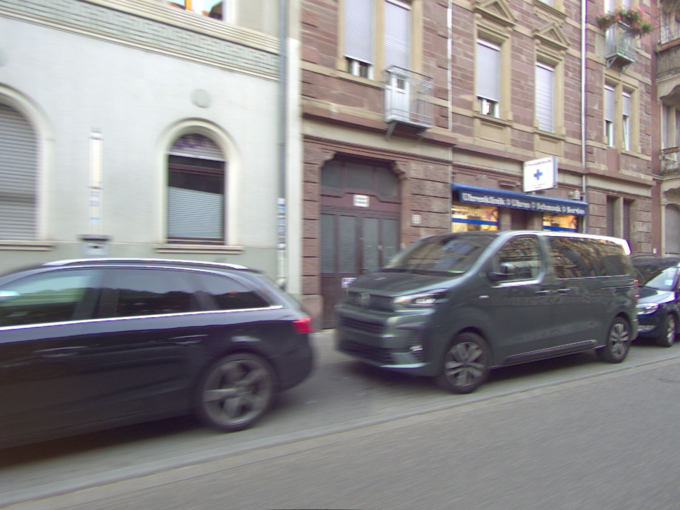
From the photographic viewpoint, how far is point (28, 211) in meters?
6.05

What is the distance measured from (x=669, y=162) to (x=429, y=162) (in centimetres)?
1189

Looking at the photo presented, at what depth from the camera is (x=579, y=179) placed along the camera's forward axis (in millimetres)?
13462

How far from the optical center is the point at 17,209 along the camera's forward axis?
19.4 feet

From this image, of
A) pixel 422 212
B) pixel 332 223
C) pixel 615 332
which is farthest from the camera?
pixel 422 212

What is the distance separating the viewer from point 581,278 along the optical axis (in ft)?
19.7

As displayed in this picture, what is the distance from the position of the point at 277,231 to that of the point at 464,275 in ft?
13.2

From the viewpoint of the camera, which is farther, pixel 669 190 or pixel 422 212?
pixel 669 190

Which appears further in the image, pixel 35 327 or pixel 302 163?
pixel 302 163

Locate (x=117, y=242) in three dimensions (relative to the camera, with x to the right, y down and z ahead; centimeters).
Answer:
(-351, -18, 640)

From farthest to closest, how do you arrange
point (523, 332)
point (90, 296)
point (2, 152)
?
point (2, 152) > point (523, 332) > point (90, 296)

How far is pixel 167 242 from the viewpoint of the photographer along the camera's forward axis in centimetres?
677

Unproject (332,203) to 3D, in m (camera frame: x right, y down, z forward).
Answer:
(-0.16, -1.02, 8.68)

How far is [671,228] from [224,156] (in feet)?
59.9

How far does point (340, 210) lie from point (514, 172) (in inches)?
224

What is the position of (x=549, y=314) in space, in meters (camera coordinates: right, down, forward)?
(2.69, 0.73, 5.55)

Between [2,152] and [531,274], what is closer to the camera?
[531,274]

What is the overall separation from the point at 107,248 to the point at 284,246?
9.84ft

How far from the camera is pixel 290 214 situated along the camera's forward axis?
7.93 metres

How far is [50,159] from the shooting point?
5.93m

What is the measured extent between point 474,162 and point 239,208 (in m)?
6.47

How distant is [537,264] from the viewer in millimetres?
5616

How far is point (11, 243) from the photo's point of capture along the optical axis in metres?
5.63
